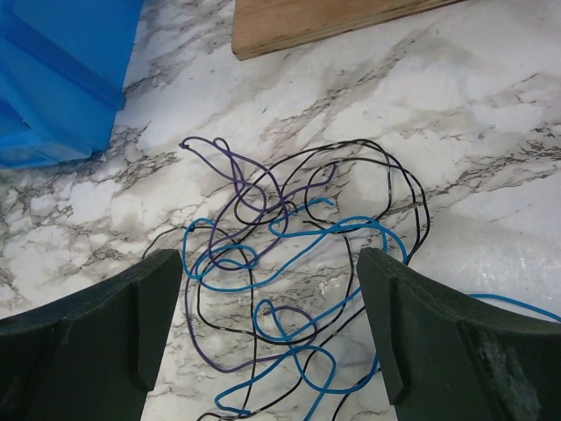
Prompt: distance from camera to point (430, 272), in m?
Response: 0.185 meters

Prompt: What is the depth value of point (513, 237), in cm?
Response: 17.4 centimeters

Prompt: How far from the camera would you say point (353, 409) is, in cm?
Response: 18.2 centimeters

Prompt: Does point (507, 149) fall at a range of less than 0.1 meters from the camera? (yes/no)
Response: no

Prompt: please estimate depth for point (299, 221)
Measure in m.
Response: 0.223 meters

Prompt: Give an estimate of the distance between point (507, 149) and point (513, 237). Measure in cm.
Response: 4.9 centimeters

